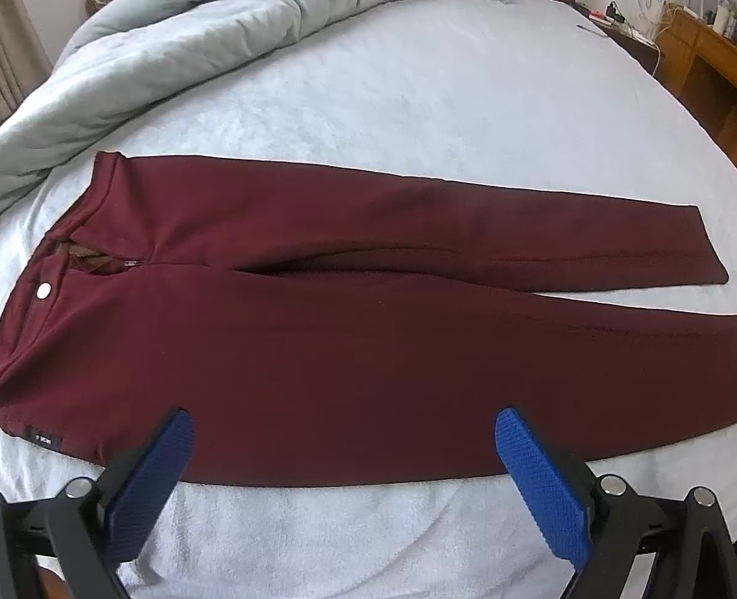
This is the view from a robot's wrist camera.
[request] How long would a straight line from the bed @ (407,85) to the point at (215,596) be?
[reply] I get 74.2 centimeters.
[request] Does the gap between the lens and the point at (323,325) exceed 20 centimeters? True or false?
[reply] true
[request] How far back from the lens is the maroon pants @ (346,349)?
[reply] That's 29.6 centimeters.
[request] Which is nearer to the camera, would you say: the point at (136,286) or the bed @ (407,85)?
[reply] The point at (136,286) is nearer the lens.
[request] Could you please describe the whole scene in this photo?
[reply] A pair of maroon pants is laid out flat on a bed with a pale cover, with the waistband to the left and the legs stretching to the right. A rumpled light grey blanket lies at the upper left, and part of a wooden piece of furniture with some items on it is visible at the upper right. Two black gripper fingers with blue pads reach in from the bottom of the view.
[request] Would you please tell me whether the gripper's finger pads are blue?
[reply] Yes, the pads on both gripper fingers are blue.
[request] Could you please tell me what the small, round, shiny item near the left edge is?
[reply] A button on the waistband
